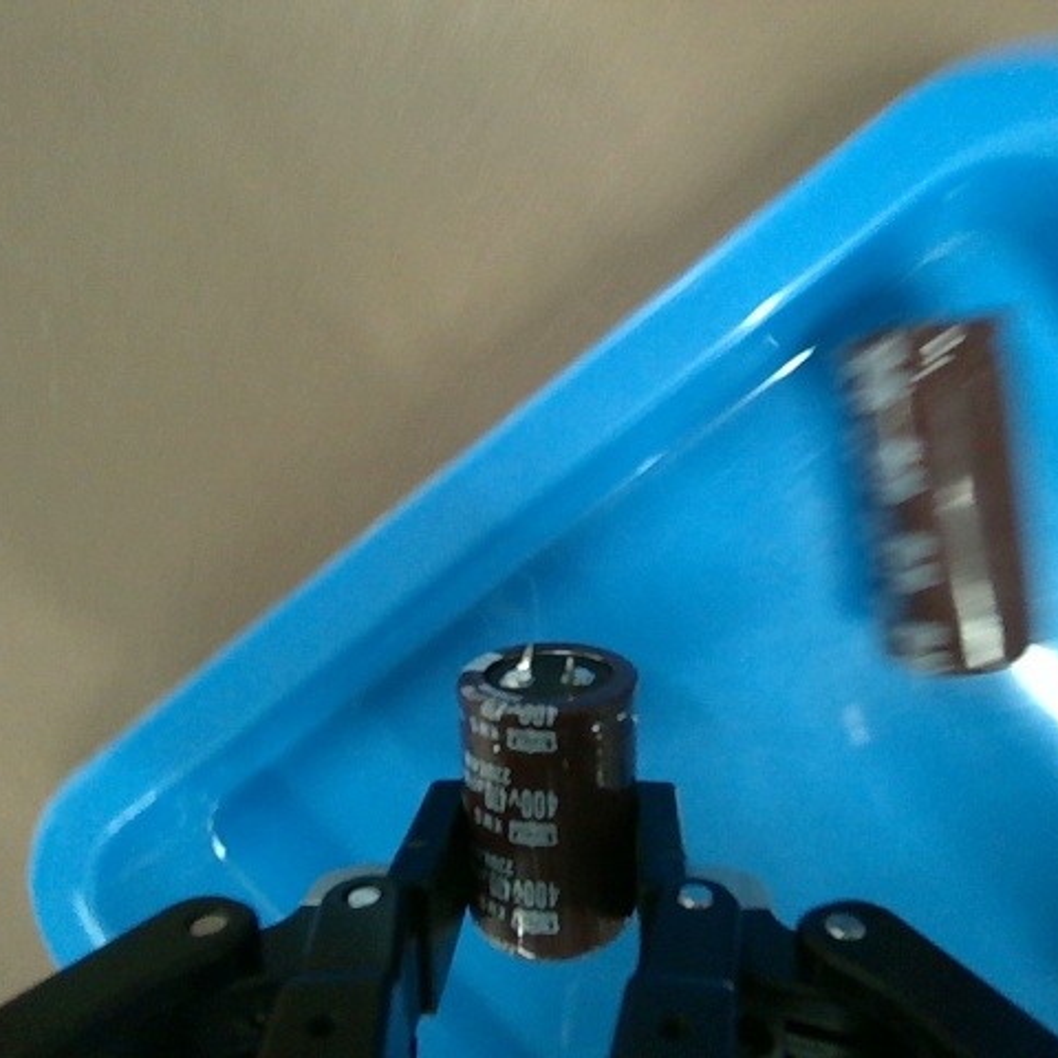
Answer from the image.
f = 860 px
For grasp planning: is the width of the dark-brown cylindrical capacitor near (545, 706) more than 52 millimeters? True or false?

false

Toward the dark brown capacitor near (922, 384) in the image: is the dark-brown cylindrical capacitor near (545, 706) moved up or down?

up

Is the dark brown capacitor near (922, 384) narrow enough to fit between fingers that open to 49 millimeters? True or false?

true

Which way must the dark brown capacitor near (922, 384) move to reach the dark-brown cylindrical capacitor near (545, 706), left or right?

left

